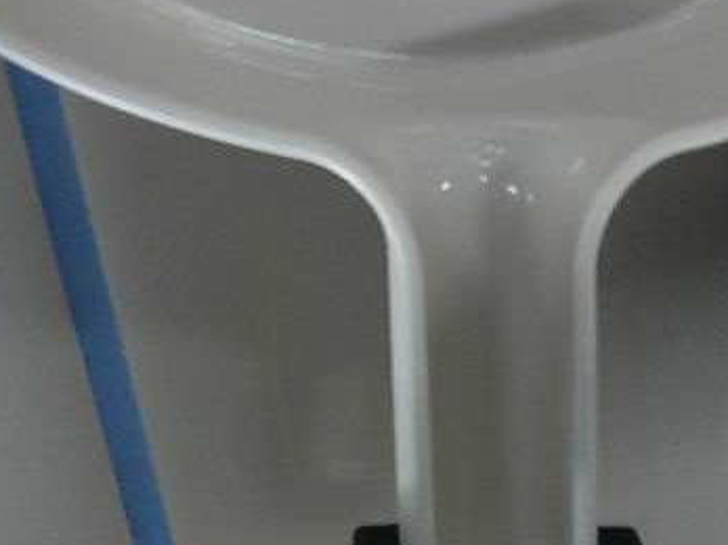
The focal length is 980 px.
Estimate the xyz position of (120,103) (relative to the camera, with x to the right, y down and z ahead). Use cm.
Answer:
(-3.3, -2.3, 13.8)

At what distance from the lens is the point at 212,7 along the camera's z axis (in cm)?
18.7

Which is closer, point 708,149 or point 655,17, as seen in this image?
point 655,17

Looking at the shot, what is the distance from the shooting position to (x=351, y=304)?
0.238m

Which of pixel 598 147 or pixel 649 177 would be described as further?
pixel 649 177

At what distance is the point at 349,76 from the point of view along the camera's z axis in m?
0.178

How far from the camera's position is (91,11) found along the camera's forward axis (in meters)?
0.166

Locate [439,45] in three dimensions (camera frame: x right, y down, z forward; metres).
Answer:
(0.015, -0.043, 0.191)

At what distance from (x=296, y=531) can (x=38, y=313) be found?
0.274 ft

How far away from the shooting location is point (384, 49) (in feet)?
0.626

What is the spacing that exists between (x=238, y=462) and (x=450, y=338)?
0.378 ft

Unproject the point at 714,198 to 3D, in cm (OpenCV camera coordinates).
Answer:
(8.4, -1.8, 23.3)

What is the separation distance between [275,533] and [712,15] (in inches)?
6.31

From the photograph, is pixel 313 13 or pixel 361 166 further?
pixel 313 13

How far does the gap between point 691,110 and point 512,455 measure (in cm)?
5.8

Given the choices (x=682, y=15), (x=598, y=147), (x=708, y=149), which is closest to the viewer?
(x=598, y=147)

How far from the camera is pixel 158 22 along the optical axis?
0.179 meters

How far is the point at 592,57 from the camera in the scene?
183mm

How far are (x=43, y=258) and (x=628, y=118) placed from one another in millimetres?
147

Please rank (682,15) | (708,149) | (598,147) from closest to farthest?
(598,147) < (682,15) < (708,149)

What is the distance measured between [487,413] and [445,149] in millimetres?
41

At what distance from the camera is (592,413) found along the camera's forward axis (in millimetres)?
142

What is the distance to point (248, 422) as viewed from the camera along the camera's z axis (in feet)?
0.802
